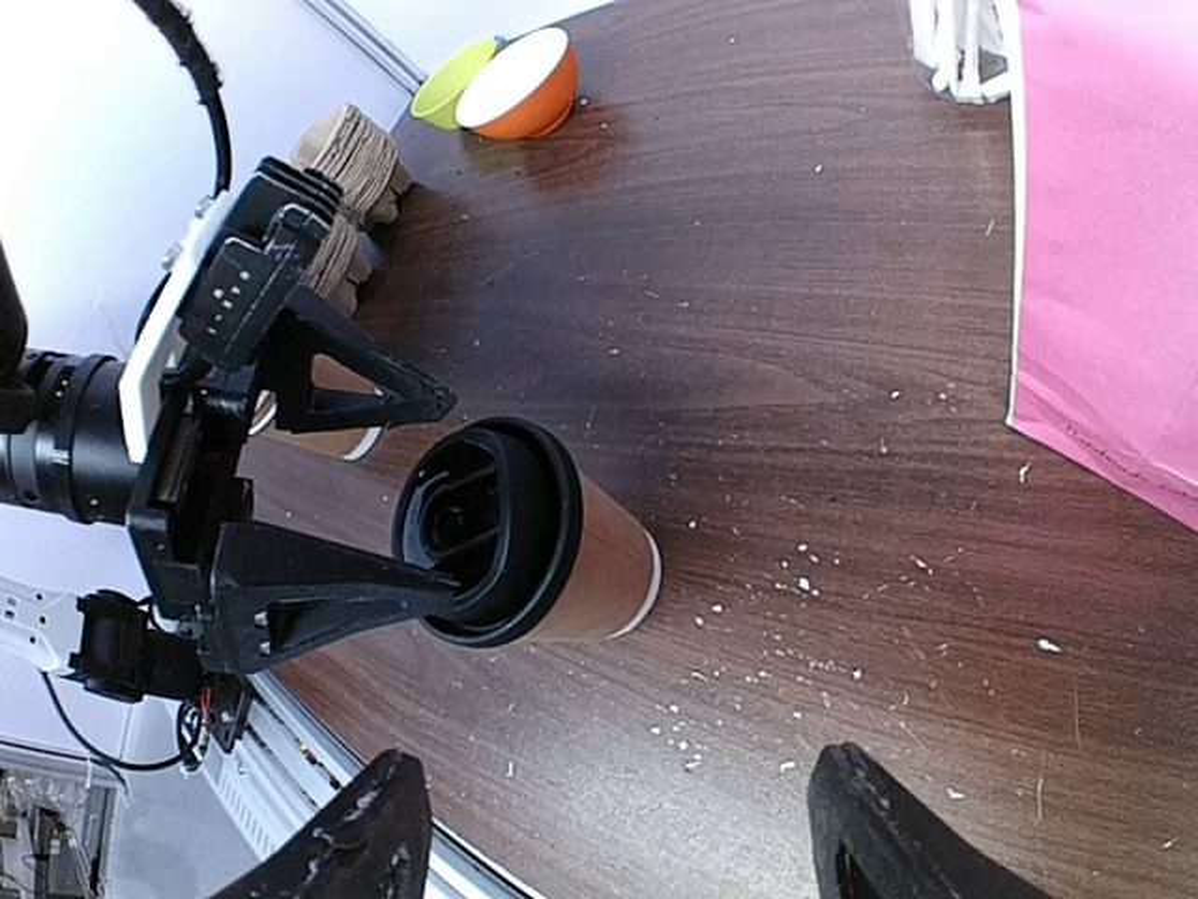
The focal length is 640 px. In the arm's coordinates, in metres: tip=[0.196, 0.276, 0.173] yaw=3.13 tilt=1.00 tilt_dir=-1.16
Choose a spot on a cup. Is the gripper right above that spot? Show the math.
Cup: at (551, 562)
Where the gripper would land: (844, 747)
Error right in the image: about -0.073 m
Error up in the image: about 0.069 m
Image right, in the arm's axes = (cos(yaw), sin(yaw)) = (cos(3.13), sin(3.13)) = (-1.000, 0.012)
Image up, in the arm's axes = (-sin(yaw), cos(yaw)) = (-0.012, -1.000)
Move = error right * image right + error up * image up = -0.073 * (-1.000, 0.012) + 0.069 * (-0.012, -1.000) = (0.072, -0.070) m
Target = tip + move = (0.196, 0.276) + (0.072, -0.070) = (0.268, 0.206) m
Distance to move = sqrt(0.072^2 + (-0.070)^2) = 0.100 m
Lined up (within 0.02 m)? 0.100 >= 0.02, so no
